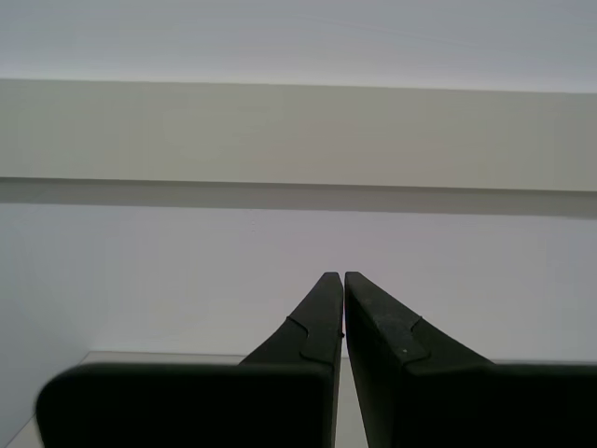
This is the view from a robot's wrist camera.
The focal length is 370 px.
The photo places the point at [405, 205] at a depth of 51.3 centimetres.
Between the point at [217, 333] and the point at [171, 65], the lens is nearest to the point at [171, 65].
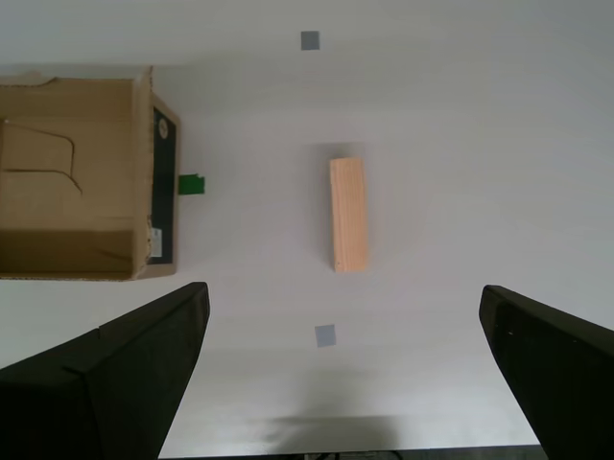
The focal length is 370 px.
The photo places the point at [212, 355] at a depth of 45.9 centimetres.
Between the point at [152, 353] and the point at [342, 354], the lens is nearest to the point at [152, 353].
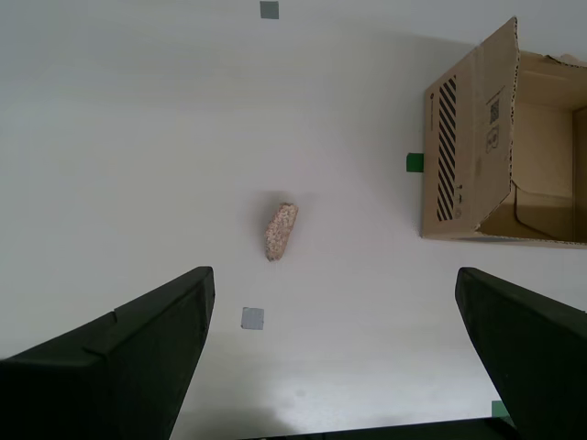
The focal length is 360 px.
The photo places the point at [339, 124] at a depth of 44.6 centimetres.
